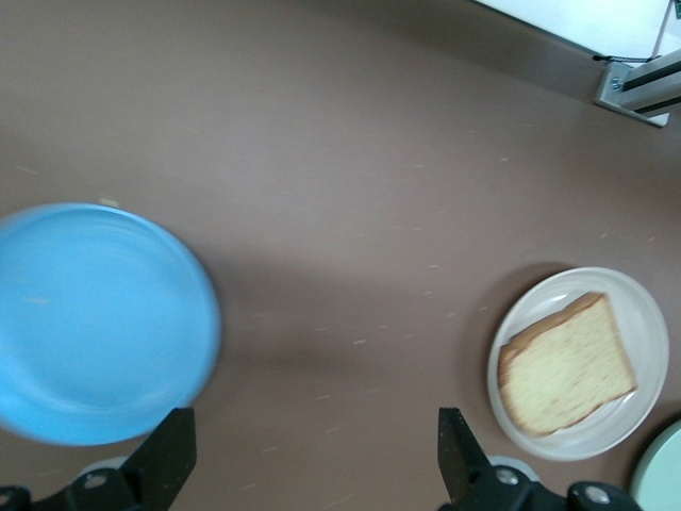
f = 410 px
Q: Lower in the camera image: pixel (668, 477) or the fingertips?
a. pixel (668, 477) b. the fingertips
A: a
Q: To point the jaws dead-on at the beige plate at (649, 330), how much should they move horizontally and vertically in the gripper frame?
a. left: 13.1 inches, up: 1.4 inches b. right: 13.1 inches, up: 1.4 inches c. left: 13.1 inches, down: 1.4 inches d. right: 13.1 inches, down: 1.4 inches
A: d
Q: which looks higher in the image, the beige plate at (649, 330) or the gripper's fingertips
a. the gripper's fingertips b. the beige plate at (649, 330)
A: b
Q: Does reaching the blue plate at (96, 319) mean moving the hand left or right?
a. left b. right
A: a
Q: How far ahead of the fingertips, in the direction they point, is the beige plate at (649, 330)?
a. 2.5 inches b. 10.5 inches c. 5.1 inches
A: b
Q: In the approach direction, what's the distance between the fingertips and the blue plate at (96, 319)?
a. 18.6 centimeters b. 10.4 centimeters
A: a
